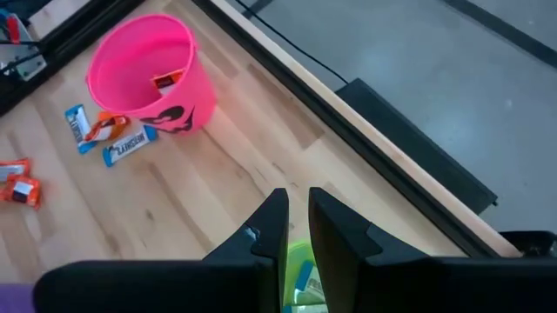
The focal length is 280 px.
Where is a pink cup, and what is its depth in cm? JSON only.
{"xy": [148, 49], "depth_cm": 41.4}
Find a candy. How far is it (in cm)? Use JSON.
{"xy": [76, 117], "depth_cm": 48.4}
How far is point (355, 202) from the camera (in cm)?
36.0
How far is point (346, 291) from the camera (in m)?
0.070
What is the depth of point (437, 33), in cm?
132.9
